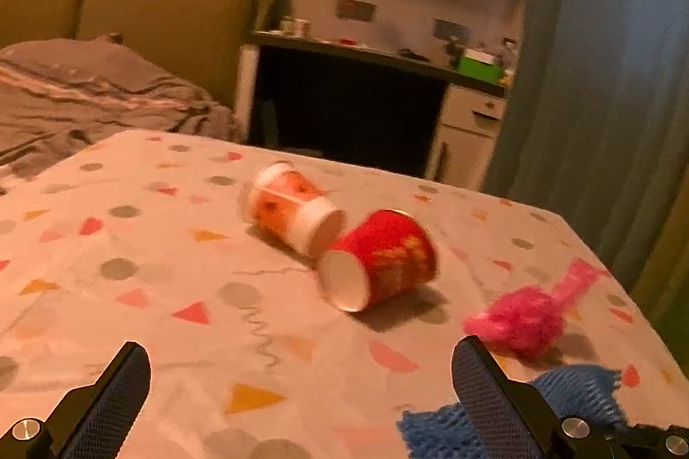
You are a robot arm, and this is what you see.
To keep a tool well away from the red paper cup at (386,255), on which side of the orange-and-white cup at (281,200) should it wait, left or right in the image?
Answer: left
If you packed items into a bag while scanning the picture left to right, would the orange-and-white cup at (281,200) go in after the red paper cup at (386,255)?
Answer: no
